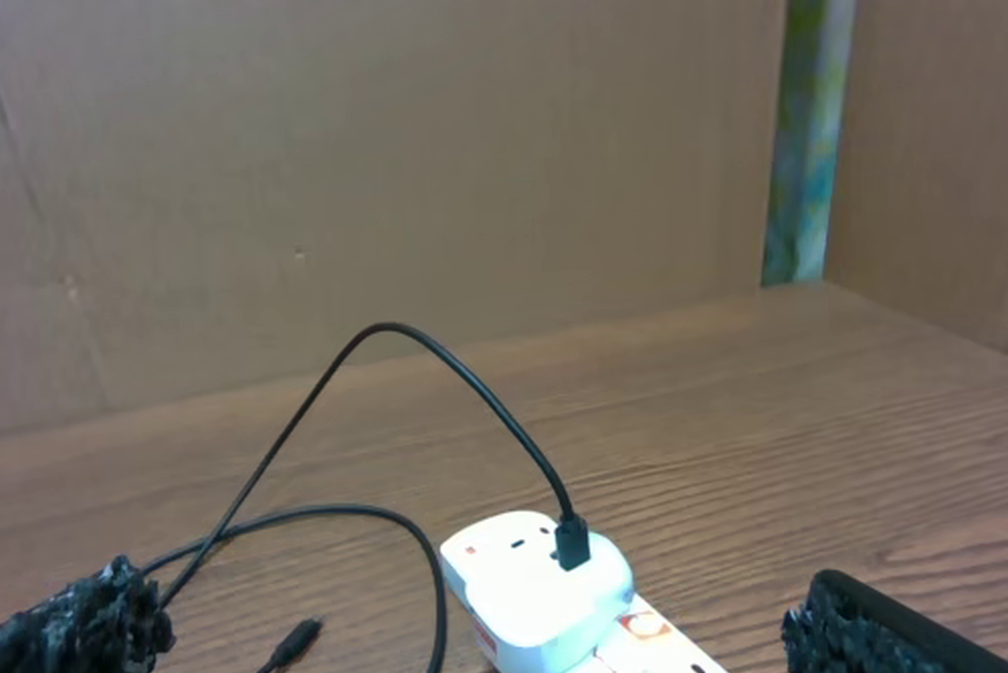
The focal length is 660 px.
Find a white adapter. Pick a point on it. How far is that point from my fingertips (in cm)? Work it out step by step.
Where the fingertips would meet: pixel (486, 601), depth ≈ 9.5 cm
White adapter: pixel (544, 609), depth ≈ 26.4 cm
Forward = object depth − fingertip depth = 26.4 − 9.5 = 16.9 cm
Right of the fingertips ≈ 2.3 cm
Down from the fingertips ≈ 6.5 cm
Straight-line distance = √(forward² + right² + down²) = √(16.9² + 2.3² + 6.5²) = 18.3 cm
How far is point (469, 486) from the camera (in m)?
0.43
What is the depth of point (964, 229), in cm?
54.6
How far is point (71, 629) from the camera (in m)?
0.07
